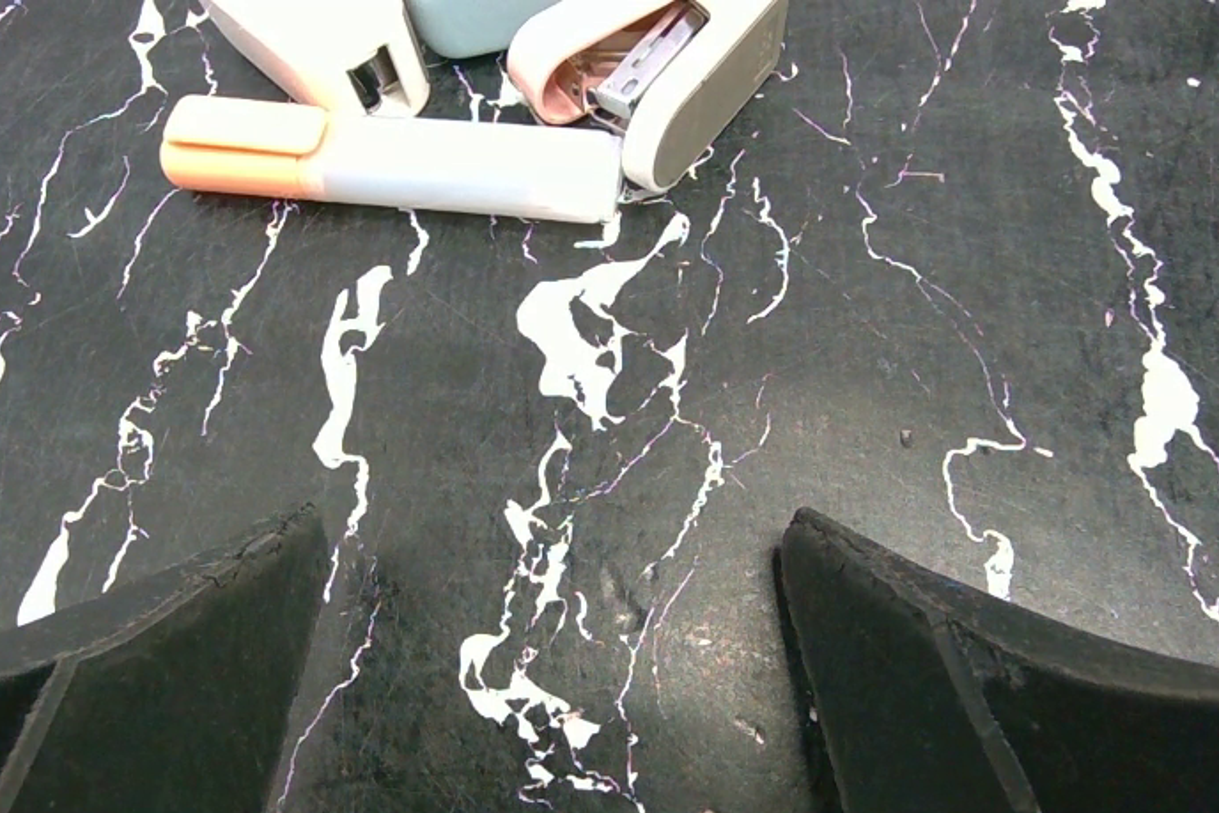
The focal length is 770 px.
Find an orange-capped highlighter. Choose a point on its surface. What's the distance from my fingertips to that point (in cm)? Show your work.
Where the fingertips would meet: pixel (553, 523), depth ≈ 14.9 cm
Orange-capped highlighter: pixel (263, 149), depth ≈ 18.5 cm
Forward = object depth − fingertip depth = 18.5 − 14.9 = 3.6 cm
Right of the fingertips ≈ -7.1 cm
Down from the fingertips ≈ -8.7 cm
Distance = √(forward² + right² + down²) = √(3.6² + (-7.1)² + (-8.7)²) = 11.8 cm
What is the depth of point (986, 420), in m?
0.160
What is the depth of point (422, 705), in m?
0.150
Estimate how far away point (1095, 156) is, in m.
0.181
